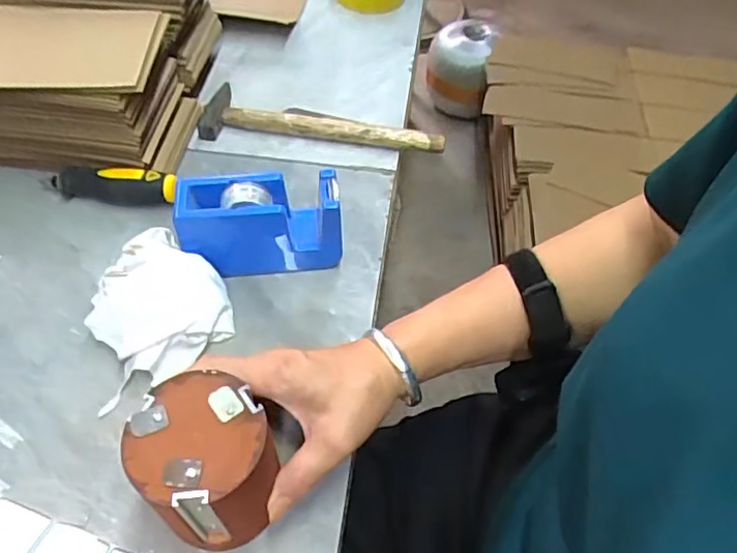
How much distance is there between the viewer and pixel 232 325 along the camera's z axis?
1.596ft

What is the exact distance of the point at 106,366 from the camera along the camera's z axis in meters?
0.464

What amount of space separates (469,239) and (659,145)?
0.458 m

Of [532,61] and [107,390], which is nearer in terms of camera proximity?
[107,390]

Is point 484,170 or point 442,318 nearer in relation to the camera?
point 442,318

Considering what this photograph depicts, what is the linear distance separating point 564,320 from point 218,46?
515 mm

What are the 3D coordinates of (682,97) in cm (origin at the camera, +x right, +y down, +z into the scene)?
(72.2, -41.0, 139.7)

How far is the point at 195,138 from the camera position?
2.014 ft

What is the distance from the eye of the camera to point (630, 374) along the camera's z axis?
0.764 ft

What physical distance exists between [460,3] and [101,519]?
6.282 ft

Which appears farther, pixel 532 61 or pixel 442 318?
pixel 532 61

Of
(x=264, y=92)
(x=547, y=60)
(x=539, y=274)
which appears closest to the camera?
(x=539, y=274)

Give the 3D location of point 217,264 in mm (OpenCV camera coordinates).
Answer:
(-126, -10, 510)

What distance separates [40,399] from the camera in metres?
0.447

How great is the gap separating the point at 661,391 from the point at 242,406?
0.221 m

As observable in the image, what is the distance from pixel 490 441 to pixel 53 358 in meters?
0.357

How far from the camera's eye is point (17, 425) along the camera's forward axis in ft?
1.429

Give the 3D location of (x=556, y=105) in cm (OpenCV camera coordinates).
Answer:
(40.4, -36.9, 131.0)

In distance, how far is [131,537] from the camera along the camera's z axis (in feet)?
1.301

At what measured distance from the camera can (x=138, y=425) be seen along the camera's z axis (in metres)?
0.339

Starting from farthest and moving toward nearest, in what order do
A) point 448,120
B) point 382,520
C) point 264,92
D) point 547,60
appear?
1. point 448,120
2. point 547,60
3. point 264,92
4. point 382,520

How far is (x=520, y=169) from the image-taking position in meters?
1.252

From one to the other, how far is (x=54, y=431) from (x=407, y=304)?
925 mm
